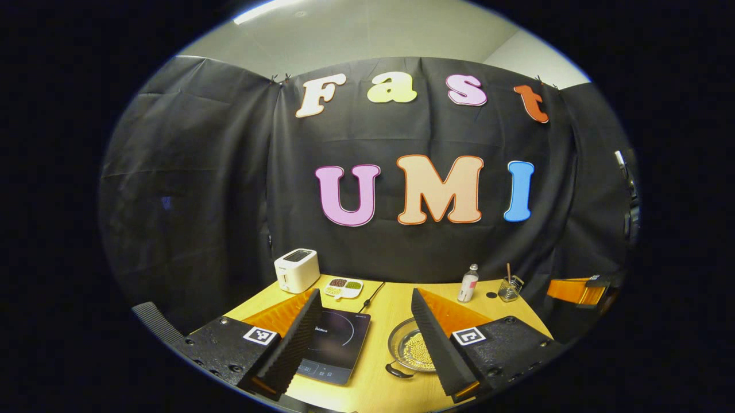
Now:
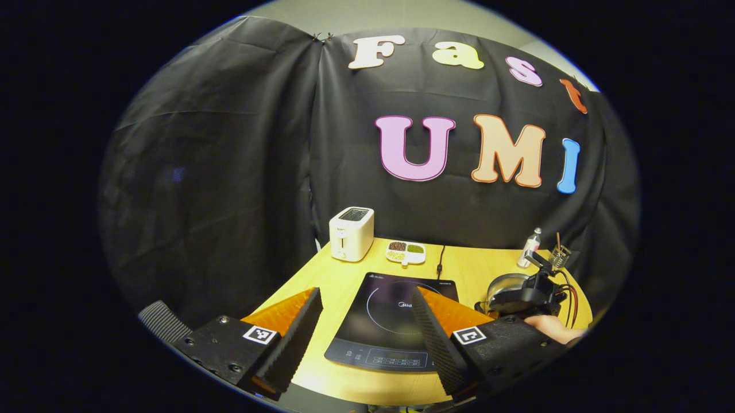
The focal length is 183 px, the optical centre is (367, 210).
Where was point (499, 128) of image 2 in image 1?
[425, 168]
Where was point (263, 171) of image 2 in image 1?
[225, 217]
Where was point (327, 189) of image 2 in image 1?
[281, 232]
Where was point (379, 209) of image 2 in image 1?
[323, 250]
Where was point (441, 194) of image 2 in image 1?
[375, 236]
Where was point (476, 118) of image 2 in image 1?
[400, 161]
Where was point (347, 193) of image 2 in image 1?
[297, 236]
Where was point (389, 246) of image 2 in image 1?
[330, 283]
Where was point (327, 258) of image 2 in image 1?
[276, 290]
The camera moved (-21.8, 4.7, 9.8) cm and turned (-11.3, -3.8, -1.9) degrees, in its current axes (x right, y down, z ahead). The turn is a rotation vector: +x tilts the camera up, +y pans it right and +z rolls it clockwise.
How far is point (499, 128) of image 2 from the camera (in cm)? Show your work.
Match in image 1: (425, 168)
Lens distortion: too large to triangulate
Depth by eye ~ 49.3 cm
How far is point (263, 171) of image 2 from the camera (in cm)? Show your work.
Match in image 1: (225, 217)
Lens distortion: too large to triangulate
Depth by eye ~ 59.7 cm
